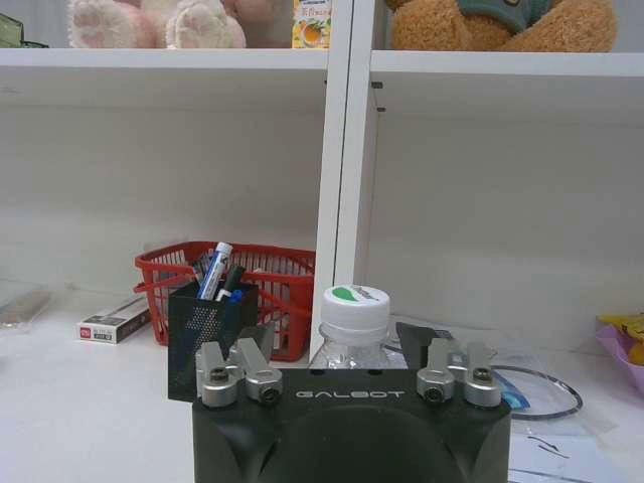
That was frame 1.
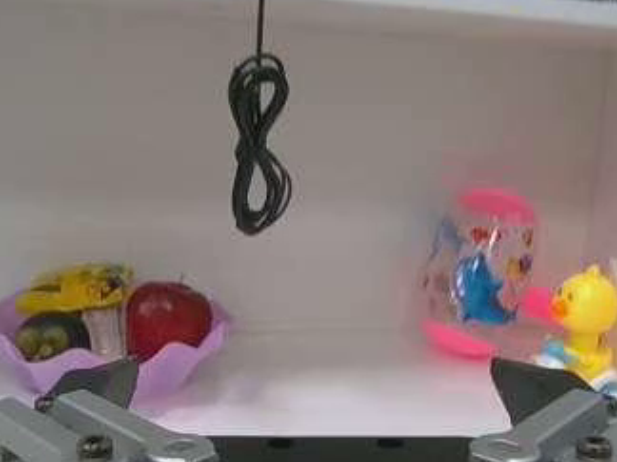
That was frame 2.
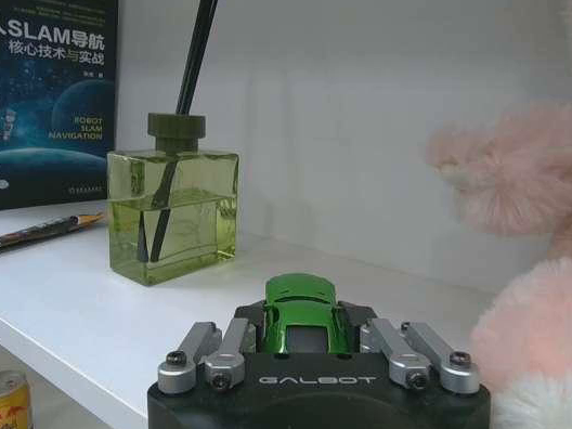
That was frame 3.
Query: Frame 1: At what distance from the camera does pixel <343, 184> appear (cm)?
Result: It's 37.0 cm away.
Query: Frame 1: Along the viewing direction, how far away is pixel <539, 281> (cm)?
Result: It's 57.8 cm away.
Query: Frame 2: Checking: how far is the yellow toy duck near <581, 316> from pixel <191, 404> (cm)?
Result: Best guess: 34.0 cm.
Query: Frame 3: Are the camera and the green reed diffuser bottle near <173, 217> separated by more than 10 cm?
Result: Yes
